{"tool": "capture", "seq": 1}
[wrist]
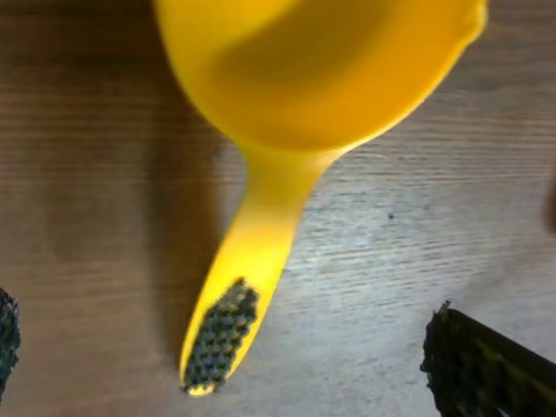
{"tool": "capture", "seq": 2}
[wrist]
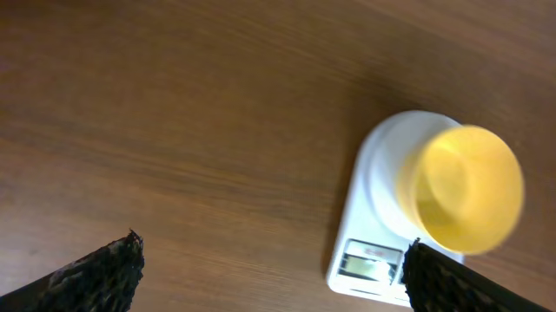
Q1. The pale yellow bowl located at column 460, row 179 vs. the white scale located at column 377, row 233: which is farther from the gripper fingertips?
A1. pale yellow bowl

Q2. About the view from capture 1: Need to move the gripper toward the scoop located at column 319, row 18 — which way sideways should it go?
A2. right

